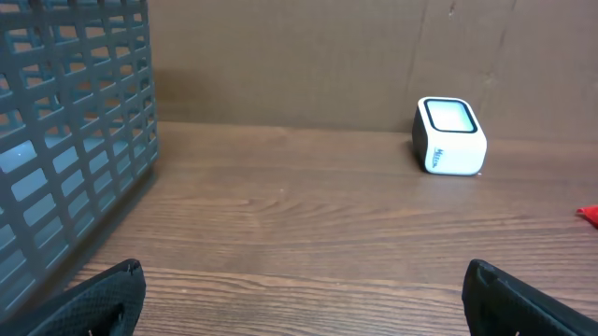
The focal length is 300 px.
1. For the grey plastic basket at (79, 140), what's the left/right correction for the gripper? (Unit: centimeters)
Left 19 centimeters
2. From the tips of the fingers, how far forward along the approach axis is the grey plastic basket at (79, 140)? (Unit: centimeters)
17 centimeters
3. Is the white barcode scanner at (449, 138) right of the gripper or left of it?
Right
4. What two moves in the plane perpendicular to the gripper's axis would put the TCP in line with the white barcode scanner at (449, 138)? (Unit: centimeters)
Right 22 centimeters, down 9 centimeters
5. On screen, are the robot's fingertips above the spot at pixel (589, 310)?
Yes
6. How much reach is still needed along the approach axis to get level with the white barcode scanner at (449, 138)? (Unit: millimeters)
356 millimeters
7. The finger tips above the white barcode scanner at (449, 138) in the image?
No
